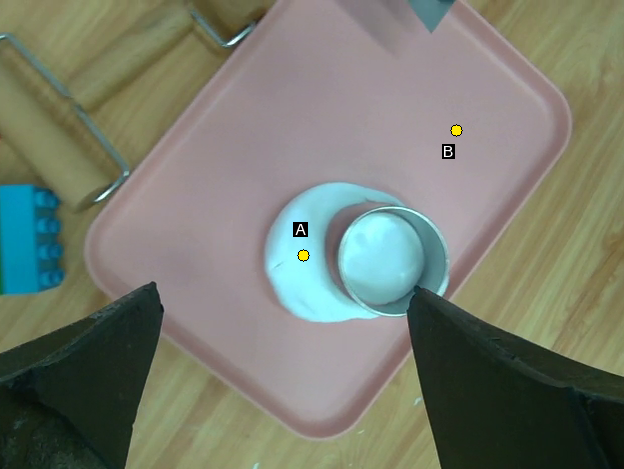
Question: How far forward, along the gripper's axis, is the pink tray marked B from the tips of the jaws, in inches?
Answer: Roughly 7.0 inches

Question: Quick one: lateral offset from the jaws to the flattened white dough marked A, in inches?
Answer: 0.4 inches right

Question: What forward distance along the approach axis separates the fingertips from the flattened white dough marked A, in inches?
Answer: Roughly 3.6 inches

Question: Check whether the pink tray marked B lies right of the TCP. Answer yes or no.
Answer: Yes

